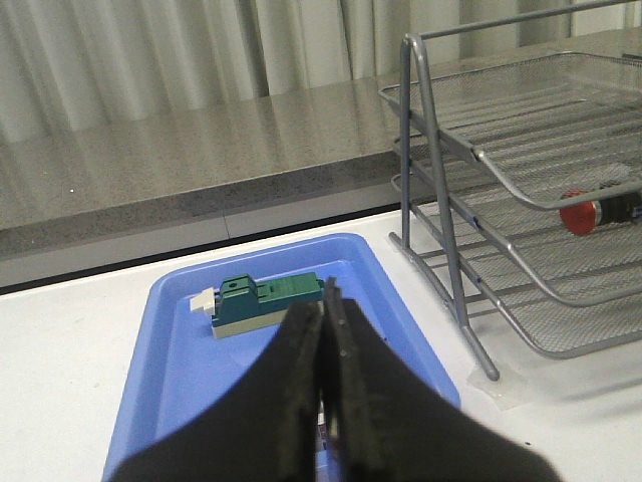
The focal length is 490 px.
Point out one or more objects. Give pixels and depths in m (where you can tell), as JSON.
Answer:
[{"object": "rack", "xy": [471, 252]}, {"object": "blue tray", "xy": [182, 351], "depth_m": 0.510}]

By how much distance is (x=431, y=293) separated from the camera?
54.1cm

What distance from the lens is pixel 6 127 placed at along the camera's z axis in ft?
3.909

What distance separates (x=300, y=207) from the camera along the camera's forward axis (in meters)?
0.720

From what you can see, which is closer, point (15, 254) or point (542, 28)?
point (15, 254)

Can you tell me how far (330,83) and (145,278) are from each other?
2.574 feet

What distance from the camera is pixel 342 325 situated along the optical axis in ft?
0.328

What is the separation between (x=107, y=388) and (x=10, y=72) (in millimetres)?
1004

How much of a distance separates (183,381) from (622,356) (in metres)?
0.389

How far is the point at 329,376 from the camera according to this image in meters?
0.104

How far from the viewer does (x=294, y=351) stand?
0.297 feet

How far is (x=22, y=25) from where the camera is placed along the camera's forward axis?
1.151 m

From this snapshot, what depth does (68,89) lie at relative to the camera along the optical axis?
1.208 meters

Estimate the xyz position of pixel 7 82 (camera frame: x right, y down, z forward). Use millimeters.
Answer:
(-741, -320, 1168)

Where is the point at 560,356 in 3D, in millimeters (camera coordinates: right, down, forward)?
(177, 102, 367)

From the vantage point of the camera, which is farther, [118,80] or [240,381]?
[118,80]

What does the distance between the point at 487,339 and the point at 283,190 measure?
35.5 centimetres

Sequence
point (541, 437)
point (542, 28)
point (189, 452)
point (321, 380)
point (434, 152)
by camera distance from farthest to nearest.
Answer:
point (542, 28) > point (434, 152) > point (541, 437) > point (321, 380) > point (189, 452)
